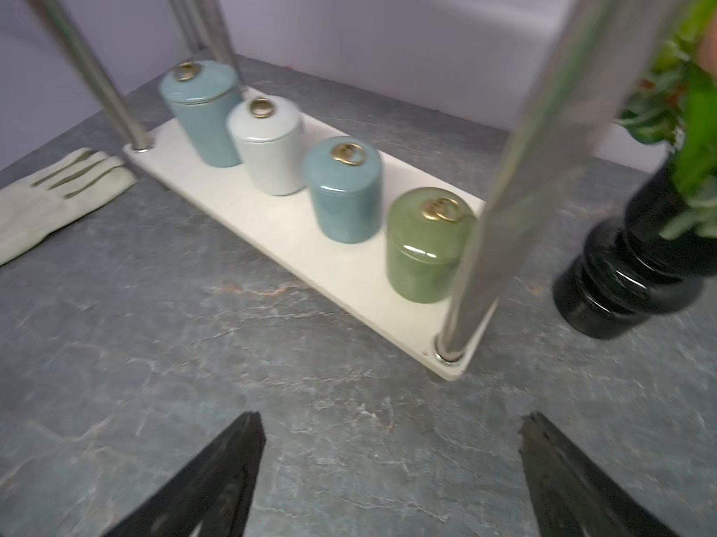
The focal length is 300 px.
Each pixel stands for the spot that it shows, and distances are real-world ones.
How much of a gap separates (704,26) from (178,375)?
1.606 ft

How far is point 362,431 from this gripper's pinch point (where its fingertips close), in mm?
224

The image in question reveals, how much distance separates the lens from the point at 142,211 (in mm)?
460

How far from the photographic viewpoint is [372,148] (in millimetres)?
282

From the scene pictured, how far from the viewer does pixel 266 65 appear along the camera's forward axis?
682 millimetres

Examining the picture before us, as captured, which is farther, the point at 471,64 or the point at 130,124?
the point at 471,64

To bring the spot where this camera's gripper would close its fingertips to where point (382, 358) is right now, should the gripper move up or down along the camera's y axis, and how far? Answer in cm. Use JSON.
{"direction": "down", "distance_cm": 4.4}

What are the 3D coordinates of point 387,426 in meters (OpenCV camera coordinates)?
(0.030, 0.145, 0.298)

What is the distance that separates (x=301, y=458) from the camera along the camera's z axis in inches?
11.39

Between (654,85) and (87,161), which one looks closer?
(654,85)

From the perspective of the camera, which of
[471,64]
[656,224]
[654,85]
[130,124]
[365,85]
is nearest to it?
[654,85]

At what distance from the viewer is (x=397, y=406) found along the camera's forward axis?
30.7cm

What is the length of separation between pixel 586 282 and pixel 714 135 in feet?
0.535

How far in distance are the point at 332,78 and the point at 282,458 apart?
2.093ft

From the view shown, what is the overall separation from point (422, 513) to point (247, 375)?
207 millimetres

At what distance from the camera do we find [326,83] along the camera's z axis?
0.639 meters

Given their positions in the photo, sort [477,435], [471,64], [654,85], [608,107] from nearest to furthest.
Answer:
[608,107]
[654,85]
[477,435]
[471,64]

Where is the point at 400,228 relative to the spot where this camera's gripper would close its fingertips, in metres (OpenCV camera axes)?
(0.025, -0.079, 0.147)

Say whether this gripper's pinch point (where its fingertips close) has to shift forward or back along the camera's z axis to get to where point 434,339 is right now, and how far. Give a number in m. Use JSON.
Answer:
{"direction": "forward", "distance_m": 0.175}

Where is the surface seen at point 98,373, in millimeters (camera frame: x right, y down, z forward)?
(-266, 101, 342)

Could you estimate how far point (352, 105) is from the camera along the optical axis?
23.31 inches

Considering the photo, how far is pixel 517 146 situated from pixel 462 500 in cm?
28.6

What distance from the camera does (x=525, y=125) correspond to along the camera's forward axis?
0.322 ft

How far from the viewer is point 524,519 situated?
25.3 centimetres

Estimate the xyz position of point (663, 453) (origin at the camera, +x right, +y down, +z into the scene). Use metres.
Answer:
(0.298, 0.169, 0.268)

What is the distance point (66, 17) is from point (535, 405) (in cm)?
57.3

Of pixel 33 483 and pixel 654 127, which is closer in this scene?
pixel 654 127
